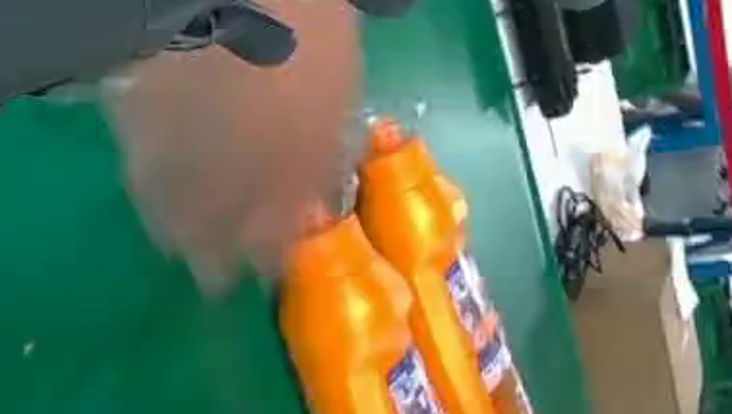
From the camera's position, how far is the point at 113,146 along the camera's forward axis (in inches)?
15.79

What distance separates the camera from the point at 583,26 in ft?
3.305

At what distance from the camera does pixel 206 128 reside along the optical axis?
1.503 feet

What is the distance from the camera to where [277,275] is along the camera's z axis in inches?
19.55
